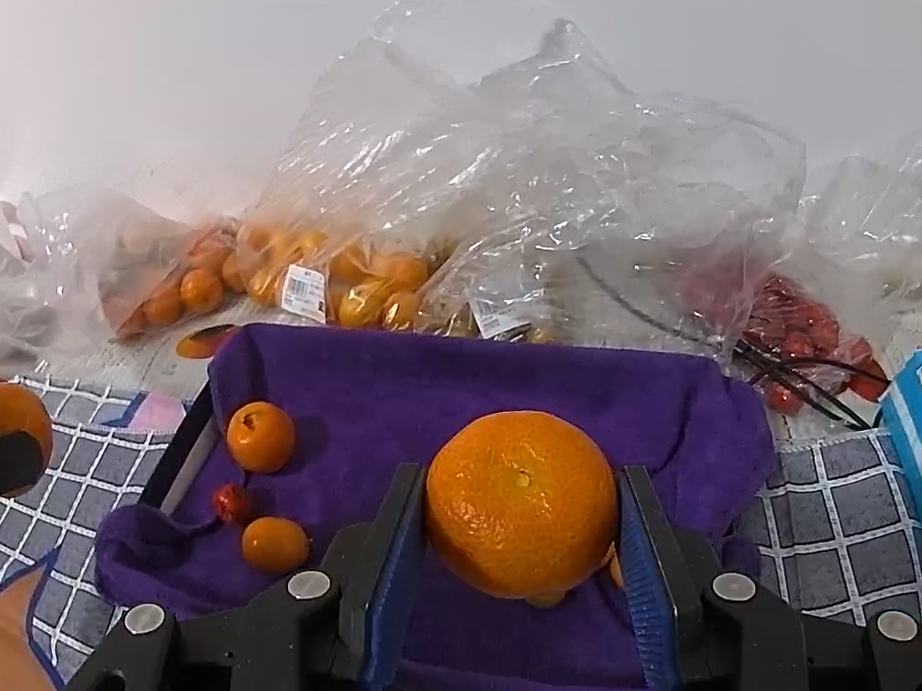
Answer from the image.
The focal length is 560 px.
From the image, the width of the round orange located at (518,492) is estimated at 4 cm.
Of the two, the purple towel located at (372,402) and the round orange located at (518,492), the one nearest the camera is the round orange.
